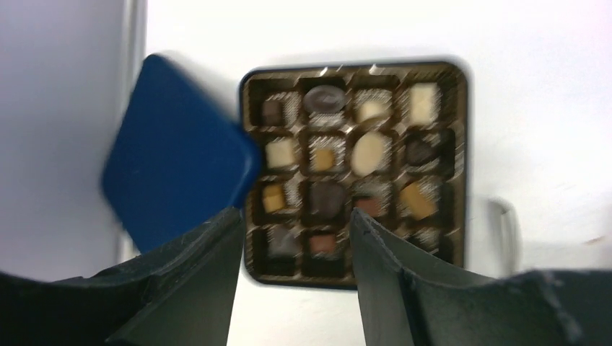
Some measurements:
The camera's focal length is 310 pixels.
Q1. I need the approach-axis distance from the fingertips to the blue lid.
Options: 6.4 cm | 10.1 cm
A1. 10.1 cm

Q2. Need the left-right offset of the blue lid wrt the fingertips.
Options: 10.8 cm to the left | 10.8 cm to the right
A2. 10.8 cm to the left

